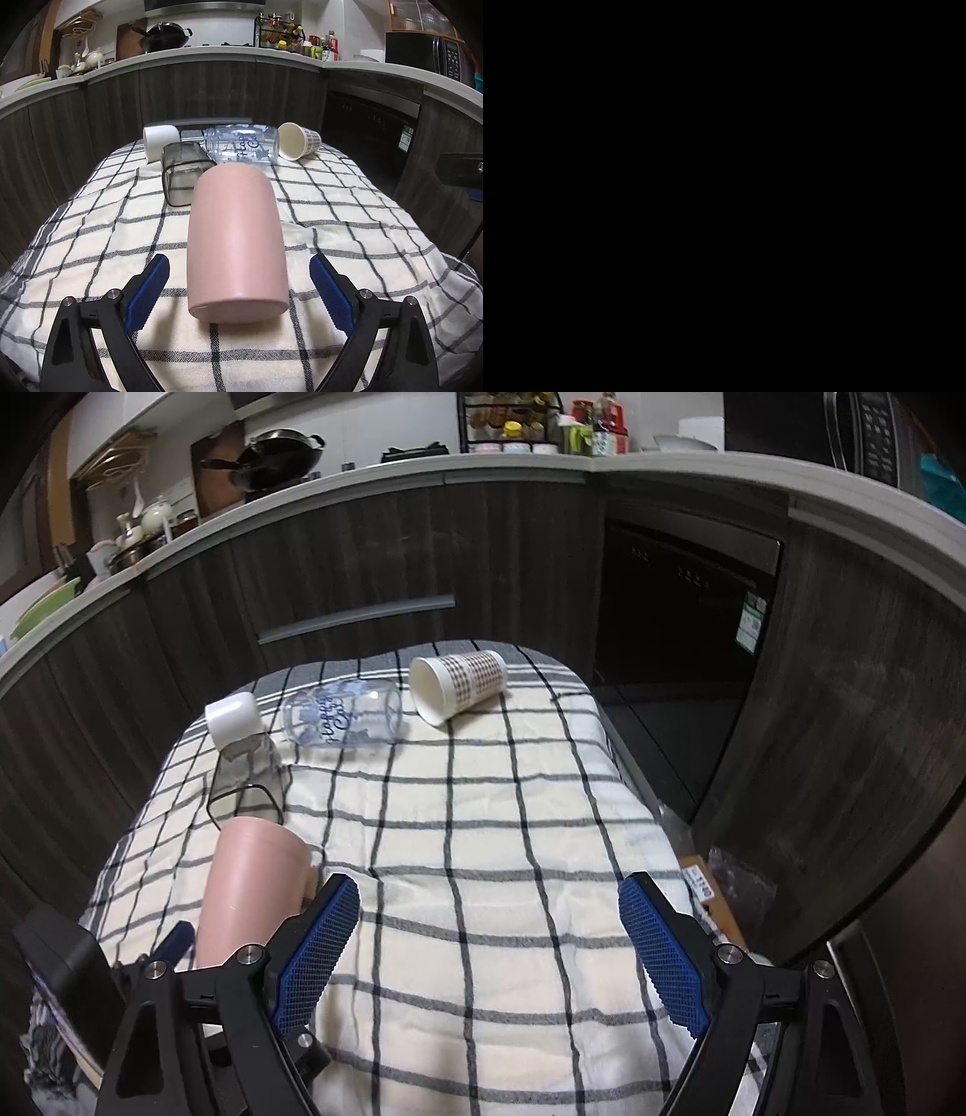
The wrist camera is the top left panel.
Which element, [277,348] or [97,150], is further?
[97,150]

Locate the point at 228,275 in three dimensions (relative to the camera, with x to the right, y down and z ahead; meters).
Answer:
(-0.005, 0.034, 0.083)

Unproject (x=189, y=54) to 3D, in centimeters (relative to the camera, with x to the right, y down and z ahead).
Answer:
(-24.0, -73.2, 66.2)

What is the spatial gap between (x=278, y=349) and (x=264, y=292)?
6.3 cm

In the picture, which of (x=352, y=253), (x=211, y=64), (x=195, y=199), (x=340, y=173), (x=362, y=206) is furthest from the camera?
(x=211, y=64)

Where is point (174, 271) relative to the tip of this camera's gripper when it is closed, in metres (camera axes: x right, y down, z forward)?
(-0.056, 0.023, 0.017)

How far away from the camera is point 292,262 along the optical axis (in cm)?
16.0

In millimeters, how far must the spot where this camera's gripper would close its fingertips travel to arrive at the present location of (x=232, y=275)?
48

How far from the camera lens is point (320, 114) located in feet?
2.988

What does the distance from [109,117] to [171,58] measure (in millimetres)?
480

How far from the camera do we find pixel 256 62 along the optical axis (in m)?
0.725

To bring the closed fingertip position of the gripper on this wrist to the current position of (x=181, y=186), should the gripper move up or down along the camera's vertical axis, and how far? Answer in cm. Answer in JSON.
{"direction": "up", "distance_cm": 6.0}

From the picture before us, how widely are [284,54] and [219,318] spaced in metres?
1.041

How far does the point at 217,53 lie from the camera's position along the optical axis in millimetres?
678

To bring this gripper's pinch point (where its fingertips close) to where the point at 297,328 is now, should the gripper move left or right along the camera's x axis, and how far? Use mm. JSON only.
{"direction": "right", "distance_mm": 43}

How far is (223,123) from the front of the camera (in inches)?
36.25

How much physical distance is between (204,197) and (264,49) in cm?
94.0

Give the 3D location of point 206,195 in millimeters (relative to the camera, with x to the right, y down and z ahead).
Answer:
(-22, -7, 129)

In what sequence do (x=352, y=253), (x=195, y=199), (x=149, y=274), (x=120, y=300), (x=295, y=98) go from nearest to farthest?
(x=120, y=300), (x=149, y=274), (x=195, y=199), (x=352, y=253), (x=295, y=98)

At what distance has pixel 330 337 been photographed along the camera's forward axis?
0.329ft

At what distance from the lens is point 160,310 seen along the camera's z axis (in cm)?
11.6

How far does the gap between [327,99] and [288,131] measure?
76.0 centimetres

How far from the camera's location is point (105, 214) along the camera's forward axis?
0.648ft

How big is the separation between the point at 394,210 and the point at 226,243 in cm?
30.3

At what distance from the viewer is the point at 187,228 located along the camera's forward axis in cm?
19.3

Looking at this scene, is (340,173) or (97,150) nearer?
(340,173)

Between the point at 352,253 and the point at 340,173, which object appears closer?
the point at 352,253
